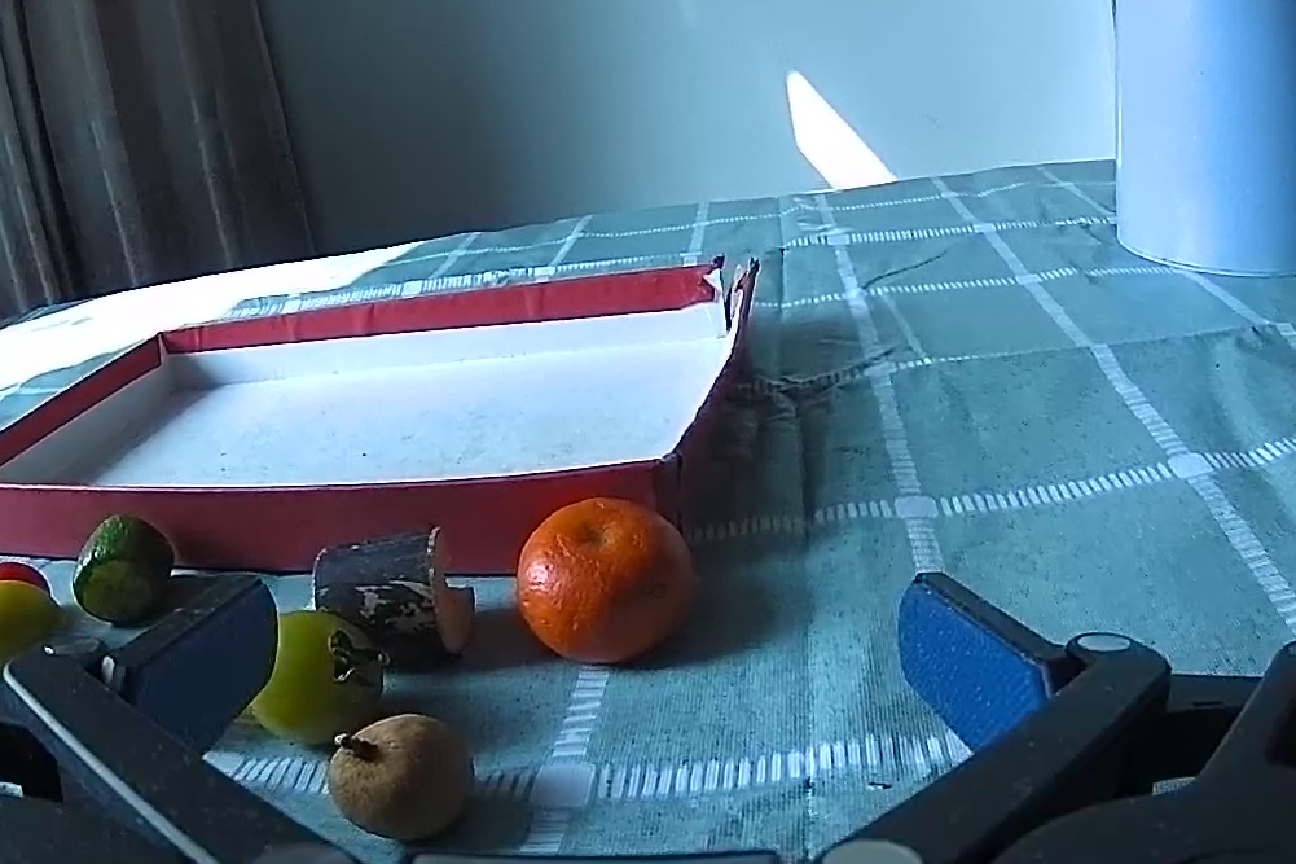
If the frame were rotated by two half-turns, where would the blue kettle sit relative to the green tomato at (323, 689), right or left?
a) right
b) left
a
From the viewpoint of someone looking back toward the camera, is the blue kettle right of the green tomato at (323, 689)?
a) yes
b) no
b
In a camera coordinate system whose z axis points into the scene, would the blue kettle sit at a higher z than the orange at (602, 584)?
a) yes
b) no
a
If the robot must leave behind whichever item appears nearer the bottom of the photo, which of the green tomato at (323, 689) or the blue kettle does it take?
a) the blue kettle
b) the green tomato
a
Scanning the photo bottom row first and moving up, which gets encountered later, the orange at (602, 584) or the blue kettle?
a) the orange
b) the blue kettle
b
